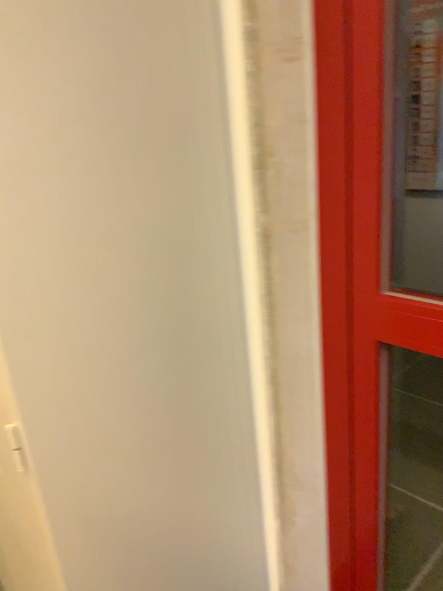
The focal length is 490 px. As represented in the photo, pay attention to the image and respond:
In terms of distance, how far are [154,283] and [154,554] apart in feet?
1.95

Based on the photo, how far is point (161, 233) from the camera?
0.88m

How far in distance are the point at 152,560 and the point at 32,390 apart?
509 mm

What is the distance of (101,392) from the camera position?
2.87 ft

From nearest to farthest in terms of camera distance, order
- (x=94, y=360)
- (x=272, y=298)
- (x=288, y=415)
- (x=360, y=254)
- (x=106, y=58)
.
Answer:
(x=106, y=58), (x=94, y=360), (x=360, y=254), (x=272, y=298), (x=288, y=415)

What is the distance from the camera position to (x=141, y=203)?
870 millimetres

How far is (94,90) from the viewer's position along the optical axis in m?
0.76

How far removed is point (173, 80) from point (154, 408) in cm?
60

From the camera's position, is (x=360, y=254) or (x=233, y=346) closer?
(x=360, y=254)

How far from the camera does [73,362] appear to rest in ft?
2.73

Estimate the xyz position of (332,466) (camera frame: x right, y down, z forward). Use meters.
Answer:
(0.25, 0.40, 1.11)

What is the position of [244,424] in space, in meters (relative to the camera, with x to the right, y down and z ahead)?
(0.06, 0.33, 1.17)

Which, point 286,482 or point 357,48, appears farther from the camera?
point 286,482

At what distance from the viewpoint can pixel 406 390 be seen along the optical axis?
8.14 ft

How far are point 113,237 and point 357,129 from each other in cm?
46

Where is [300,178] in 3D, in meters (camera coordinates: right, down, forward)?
(0.16, -0.22, 0.97)

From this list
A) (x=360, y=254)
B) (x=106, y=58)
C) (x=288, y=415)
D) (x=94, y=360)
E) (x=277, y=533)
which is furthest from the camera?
(x=277, y=533)

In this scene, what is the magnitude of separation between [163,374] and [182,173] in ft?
1.27

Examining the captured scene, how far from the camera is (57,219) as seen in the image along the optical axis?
77 centimetres

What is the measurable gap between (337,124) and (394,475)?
64.2 inches

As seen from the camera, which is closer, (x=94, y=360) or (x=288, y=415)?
(x=94, y=360)

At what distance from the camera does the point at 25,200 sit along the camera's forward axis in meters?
0.74

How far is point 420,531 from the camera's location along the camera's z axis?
173 cm
